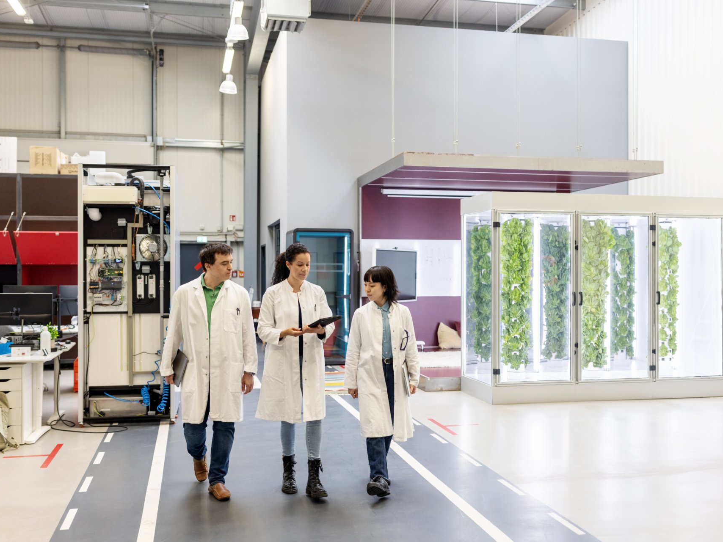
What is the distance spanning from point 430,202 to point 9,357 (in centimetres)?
703

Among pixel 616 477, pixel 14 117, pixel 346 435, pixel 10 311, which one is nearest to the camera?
pixel 616 477

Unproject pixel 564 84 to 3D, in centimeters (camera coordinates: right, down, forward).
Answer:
(372, -343, 1138)

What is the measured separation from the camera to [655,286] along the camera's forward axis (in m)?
7.72

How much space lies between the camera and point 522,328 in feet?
24.3

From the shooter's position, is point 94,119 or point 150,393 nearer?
point 150,393

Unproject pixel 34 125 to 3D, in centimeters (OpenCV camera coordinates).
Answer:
(-743, -331, 1420)

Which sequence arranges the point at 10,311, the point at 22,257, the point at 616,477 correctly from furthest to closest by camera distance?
the point at 22,257 → the point at 10,311 → the point at 616,477

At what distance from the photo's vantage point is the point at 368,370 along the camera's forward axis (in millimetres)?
4187

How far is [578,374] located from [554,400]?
0.44m

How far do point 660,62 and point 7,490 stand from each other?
1132cm

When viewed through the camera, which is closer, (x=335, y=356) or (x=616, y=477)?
(x=616, y=477)

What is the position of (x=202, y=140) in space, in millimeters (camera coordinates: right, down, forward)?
(-3810, -3145, 14978)

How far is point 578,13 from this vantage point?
11.7m

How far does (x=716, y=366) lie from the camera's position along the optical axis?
790 cm

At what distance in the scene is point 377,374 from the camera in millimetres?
4171

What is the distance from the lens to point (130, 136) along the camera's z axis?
14.6 m

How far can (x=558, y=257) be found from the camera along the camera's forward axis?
24.7 ft

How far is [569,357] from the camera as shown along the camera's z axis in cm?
747

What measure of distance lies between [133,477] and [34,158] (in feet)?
25.0

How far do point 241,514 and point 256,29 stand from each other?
10.2m

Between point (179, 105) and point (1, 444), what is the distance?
1096 cm

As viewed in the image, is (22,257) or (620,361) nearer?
(620,361)
